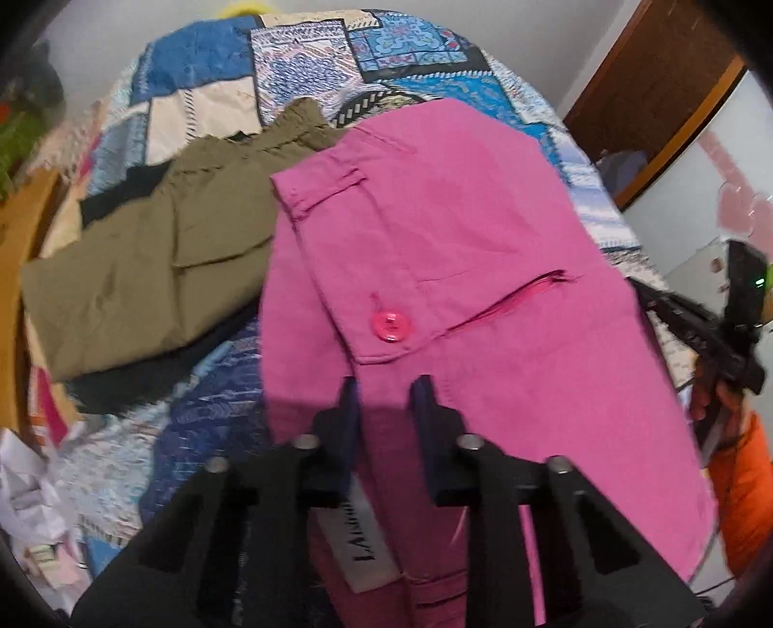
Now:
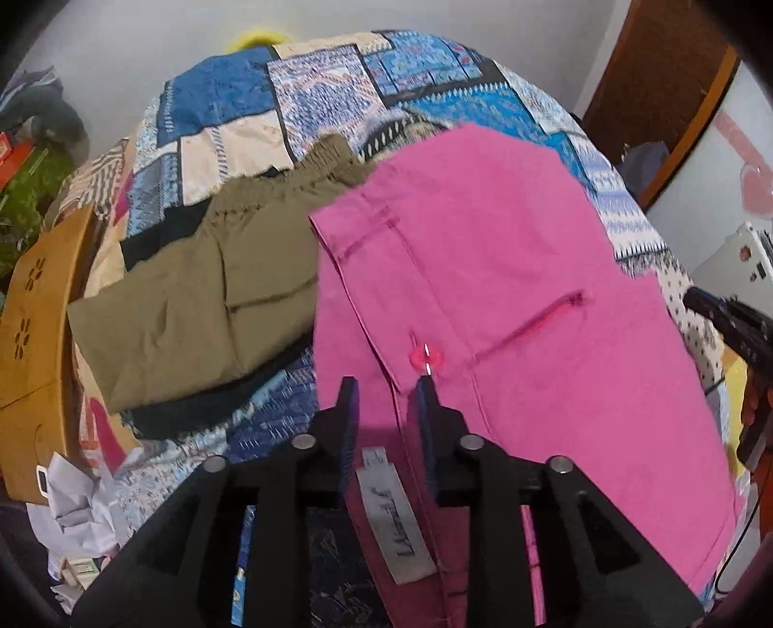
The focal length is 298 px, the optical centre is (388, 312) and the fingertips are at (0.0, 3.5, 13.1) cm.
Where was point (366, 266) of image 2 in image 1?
[327, 226]
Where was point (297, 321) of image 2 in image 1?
[246, 284]
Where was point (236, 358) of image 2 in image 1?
[180, 323]
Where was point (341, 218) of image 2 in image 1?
[305, 177]
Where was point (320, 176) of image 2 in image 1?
[287, 139]
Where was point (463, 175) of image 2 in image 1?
[436, 142]
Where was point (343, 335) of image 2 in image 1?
[295, 300]
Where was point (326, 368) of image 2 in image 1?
[273, 336]
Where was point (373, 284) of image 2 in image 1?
[333, 245]
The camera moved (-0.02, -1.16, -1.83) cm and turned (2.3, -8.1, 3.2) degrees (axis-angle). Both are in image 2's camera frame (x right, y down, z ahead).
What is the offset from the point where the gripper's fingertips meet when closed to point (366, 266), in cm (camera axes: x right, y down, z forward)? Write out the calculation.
Same point in image 1: (327, 226)
Lens distortion: too large to triangulate
Depth by eye ≈ 17.4 cm
Right of the camera = (x − centre x) × depth ÷ focal length = (366 − 388) × 17.4 ÷ 298 = -1.3 cm
Down from the camera = (y − centre y) × depth ÷ focal length = (266 − 312) × 17.4 ÷ 298 = -2.7 cm
Offset = (right, down, depth) − fingertips = (-1.3, -2.7, 17.4) − (0.0, 3.5, 13.1) = (-1.3, -6.2, 4.3) cm
If I closed now, would that point be between the fingertips? no
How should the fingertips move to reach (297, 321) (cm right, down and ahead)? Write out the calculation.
Same point in image 1: (246, 284)
Lens distortion: too large to triangulate
Depth by eye ≈ 20.1 cm
Right of the camera ≈ -6.3 cm
Down from the camera ≈ 0.7 cm
Offset = (right, down, depth) − fingertips = (-6.3, 0.7, 20.1) − (0.0, 3.5, 13.1) = (-6.3, -2.8, 7.0) cm
If I closed now, would that point be between the fingertips? no
